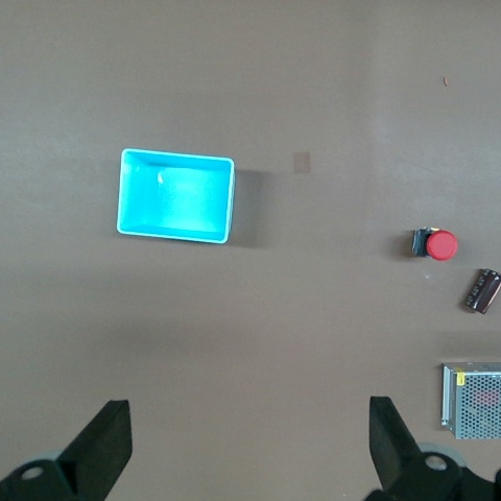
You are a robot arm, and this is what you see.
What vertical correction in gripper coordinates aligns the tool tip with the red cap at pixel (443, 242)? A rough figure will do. 2 inches up
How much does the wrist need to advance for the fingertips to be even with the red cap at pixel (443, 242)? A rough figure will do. 14 inches
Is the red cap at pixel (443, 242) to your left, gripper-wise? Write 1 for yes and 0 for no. 0
